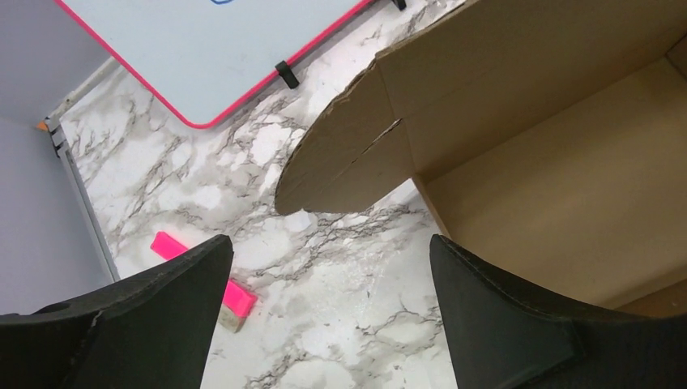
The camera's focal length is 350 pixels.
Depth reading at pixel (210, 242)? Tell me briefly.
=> That's 13.1 centimetres.
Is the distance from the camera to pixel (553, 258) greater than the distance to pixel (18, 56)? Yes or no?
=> no
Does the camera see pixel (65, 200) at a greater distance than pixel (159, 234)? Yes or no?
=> yes
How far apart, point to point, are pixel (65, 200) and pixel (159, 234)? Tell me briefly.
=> Estimated: 20.6 centimetres.
